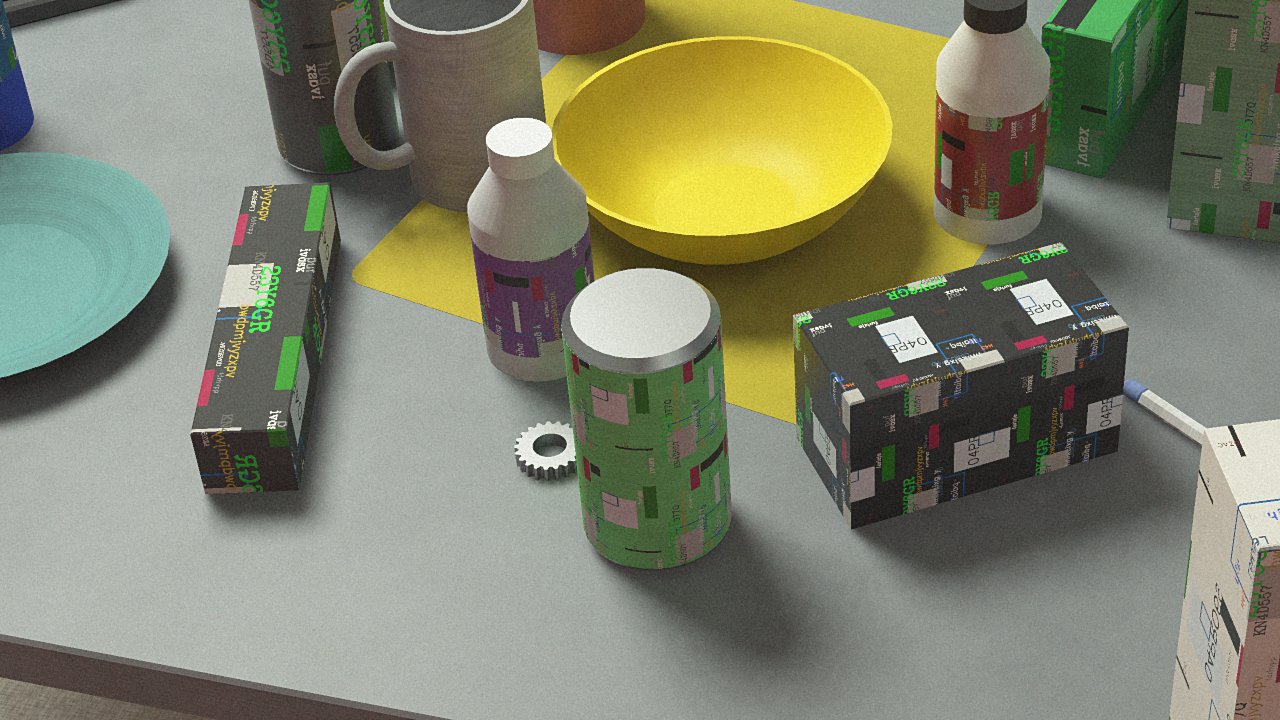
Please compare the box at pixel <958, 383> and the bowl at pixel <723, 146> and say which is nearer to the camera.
the box
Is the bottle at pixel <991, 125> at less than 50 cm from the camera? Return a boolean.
false
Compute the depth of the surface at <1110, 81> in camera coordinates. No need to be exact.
120 cm
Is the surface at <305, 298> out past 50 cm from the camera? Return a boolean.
true
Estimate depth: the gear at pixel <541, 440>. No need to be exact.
110 cm
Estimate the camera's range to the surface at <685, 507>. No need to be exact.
102 cm
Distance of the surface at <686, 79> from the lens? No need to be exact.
127 cm
